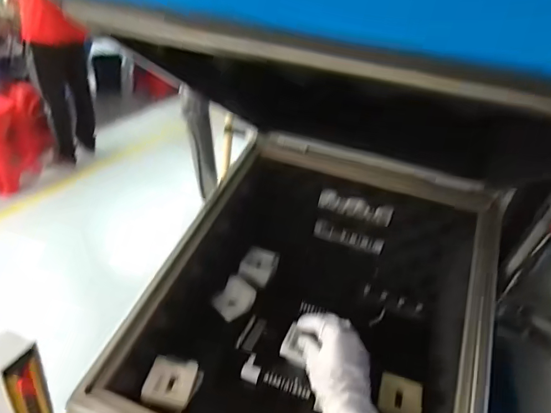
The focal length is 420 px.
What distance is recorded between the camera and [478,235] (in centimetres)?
55.5

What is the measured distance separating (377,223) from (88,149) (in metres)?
2.39

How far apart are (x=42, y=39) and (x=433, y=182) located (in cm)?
222.9

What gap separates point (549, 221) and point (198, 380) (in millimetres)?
422

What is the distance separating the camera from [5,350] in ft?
1.15

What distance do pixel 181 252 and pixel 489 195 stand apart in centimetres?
42.6

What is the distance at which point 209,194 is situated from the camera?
1.996 ft

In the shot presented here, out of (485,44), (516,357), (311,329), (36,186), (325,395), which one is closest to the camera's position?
(485,44)

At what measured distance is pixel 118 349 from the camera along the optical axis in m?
0.45

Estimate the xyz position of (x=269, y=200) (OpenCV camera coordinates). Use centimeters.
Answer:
(-1.0, -1.0, 64.5)

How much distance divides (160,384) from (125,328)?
2.87 inches

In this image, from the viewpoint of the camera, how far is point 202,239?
56.0 cm

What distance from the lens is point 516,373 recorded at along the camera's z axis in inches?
23.25

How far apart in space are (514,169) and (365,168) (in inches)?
8.61

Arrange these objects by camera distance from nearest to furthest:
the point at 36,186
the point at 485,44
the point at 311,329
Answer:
the point at 485,44 < the point at 311,329 < the point at 36,186

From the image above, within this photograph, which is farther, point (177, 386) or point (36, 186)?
point (36, 186)

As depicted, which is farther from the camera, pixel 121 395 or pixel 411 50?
pixel 121 395

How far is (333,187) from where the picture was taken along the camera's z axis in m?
0.64

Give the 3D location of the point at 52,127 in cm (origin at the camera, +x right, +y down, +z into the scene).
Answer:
(-127.5, -45.6, 239.0)

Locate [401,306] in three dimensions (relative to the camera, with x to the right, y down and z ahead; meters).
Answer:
(0.199, 0.159, 0.657)

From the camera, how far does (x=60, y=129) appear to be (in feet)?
7.89

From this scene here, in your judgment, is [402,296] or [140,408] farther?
[402,296]

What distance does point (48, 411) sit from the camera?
16.27 inches
